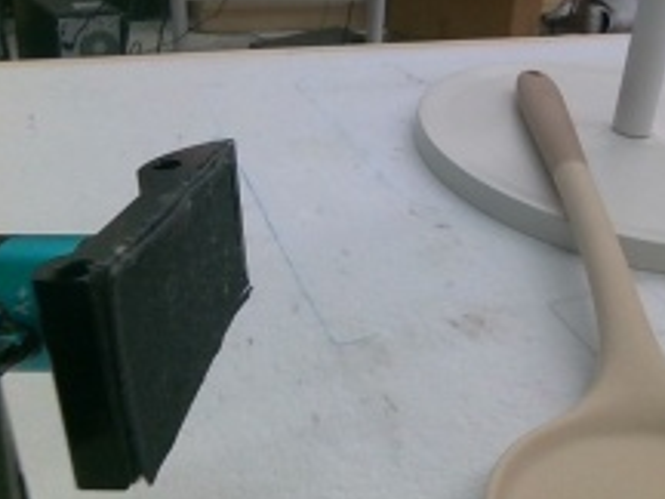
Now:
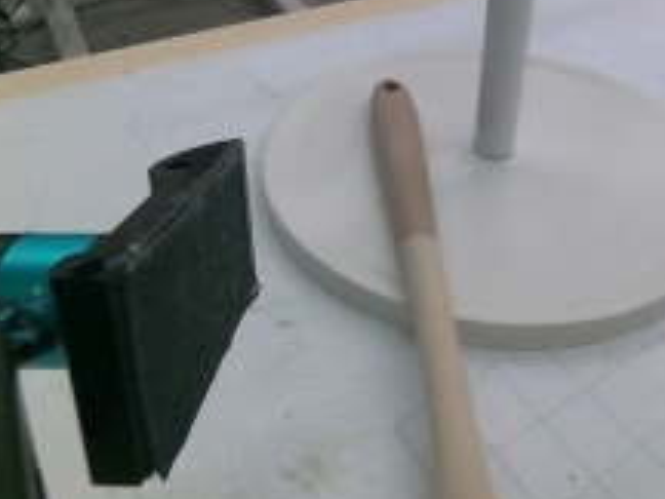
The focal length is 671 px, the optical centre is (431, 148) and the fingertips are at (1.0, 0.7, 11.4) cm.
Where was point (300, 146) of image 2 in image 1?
[452, 108]
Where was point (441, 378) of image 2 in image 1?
[606, 266]
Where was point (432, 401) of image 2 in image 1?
[597, 284]
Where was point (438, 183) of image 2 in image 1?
[583, 142]
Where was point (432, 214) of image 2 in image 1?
[583, 155]
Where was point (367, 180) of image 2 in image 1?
[516, 136]
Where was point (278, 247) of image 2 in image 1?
[430, 176]
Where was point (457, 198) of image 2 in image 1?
[599, 159]
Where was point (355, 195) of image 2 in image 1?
[505, 144]
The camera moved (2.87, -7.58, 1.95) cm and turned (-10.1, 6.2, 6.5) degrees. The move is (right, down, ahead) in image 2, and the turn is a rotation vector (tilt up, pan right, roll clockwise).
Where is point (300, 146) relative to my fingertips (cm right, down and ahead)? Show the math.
Same point in image 1: (452, 108)
Lens distortion: small
Corrected for the turn = (452, 108) rotated by (10.1, -6.2, -6.5) degrees = (367, -11)
Disparity in y = -11 - 146 = -157 px
Pixels from centre = -11 - 148 = -159 px
Depth = (focal length * move down - pixels from centre * move ahead) / disparity = (671 * (-7.58) - (-159) * 1.95) / (-157) = (-5086.18 - (-310.05)) / (-157) = -4776.13 / (-157) = 30.4 cm
Right of the camera = (x - centre x) * depth / focal length = (300 - 431) * 30.4 / 671 = -5.9 cm
Down from the camera = (y - centre y) * depth / focal length = (146 - 148) * 30.4 / 671 = -0.1 cm
From the fingertips = (right, down, depth) - fingertips = (-5.9, -0.1, 30.4) - (1.0, 0.7, 11.4) = (-6.9, -0.8, 19.0) cm
Between the fingers? no
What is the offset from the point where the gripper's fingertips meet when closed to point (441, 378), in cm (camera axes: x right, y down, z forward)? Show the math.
Same point in image 1: (606, 266)
Lens distortion: small
Corrected for the turn = (606, 266) rotated by (10.1, -6.2, -6.5) degrees = (534, 130)
Disparity in y = 130 - 378 = -248 px
Pixels from centre = 130 - 148 = -18 px
Depth = (focal length * move down - pixels from centre * move ahead) / disparity = (671 * (-7.58) - (-18) * 1.95) / (-248) = (-5086.18 - (-35.1)) / (-248) = -5051.08 / (-248) = 20.4 cm
Right of the camera = (x - centre x) * depth / focal length = (441 - 431) * 20.4 / 671 = 0.3 cm
Down from the camera = (y - centre y) * depth / focal length = (378 - 148) * 20.4 / 671 = 7.0 cm
From the fingertips = (right, down, depth) - fingertips = (0.3, 7.0, 20.4) - (1.0, 0.7, 11.4) = (-0.7, 6.3, 9.0) cm
Between the fingers? no
